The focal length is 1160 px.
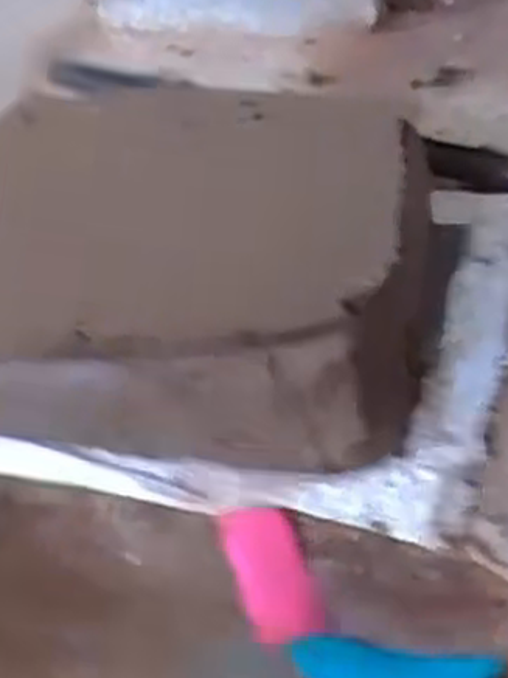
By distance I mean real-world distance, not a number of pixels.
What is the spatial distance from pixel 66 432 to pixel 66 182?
0.839ft

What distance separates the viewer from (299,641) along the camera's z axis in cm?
73.8

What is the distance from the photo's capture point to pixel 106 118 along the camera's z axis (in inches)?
41.61

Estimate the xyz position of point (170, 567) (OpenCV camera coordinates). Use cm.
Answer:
(-5.6, 15.0, 79.2)

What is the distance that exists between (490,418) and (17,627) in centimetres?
36.7

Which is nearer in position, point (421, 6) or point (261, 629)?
point (261, 629)

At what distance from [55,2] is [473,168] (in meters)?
0.828

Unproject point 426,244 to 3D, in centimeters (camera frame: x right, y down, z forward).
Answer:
(15.3, -8.5, 103.6)

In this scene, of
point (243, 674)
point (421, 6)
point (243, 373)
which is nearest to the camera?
point (243, 674)

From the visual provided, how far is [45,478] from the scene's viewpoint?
871 millimetres

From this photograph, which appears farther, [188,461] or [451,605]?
[188,461]

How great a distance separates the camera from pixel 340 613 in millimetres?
753

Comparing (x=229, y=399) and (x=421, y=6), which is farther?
(x=421, y=6)

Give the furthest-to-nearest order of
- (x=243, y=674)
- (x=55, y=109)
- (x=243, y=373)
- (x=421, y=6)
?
(x=421, y=6), (x=55, y=109), (x=243, y=373), (x=243, y=674)

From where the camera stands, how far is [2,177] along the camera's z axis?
1003 mm

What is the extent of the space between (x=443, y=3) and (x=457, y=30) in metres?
0.136

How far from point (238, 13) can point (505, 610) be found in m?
0.898

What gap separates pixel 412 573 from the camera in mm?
775

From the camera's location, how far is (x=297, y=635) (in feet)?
2.441

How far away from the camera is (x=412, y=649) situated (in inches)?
28.91

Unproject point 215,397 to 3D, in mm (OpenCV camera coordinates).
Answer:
(-28, 40, 822)

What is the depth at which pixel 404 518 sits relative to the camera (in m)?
0.803

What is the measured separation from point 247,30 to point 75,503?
2.600 feet
